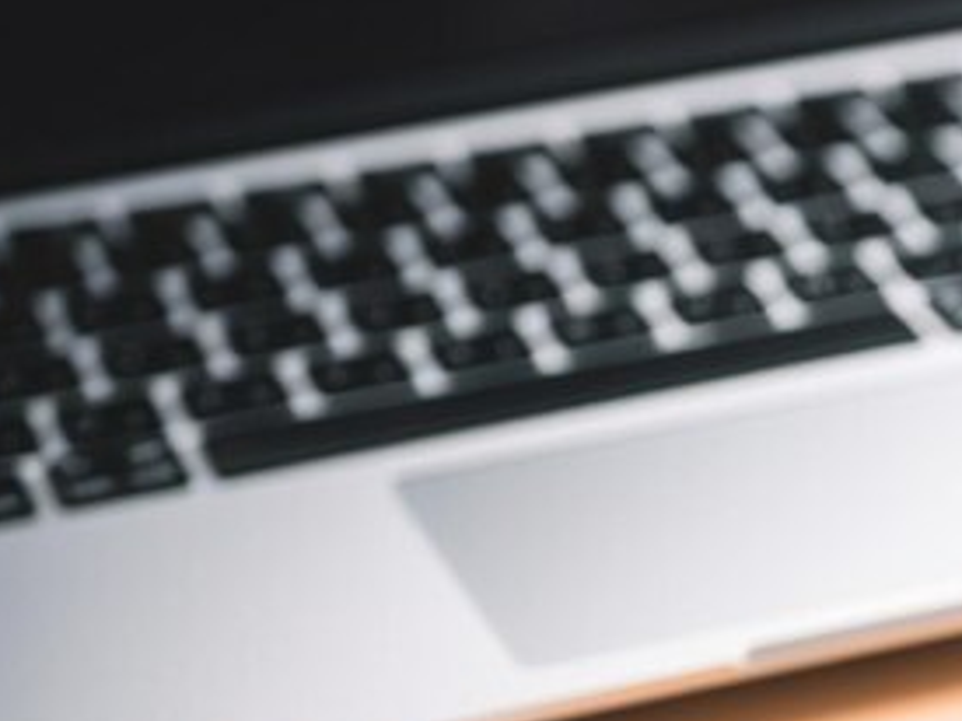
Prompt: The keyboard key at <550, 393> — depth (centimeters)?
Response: 65.6

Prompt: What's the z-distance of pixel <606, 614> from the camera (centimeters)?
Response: 60.7

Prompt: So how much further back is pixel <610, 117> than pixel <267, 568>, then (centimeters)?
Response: 13.4

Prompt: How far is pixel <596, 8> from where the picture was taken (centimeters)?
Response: 75.9

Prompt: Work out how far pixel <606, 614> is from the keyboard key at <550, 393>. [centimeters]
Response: 6.3

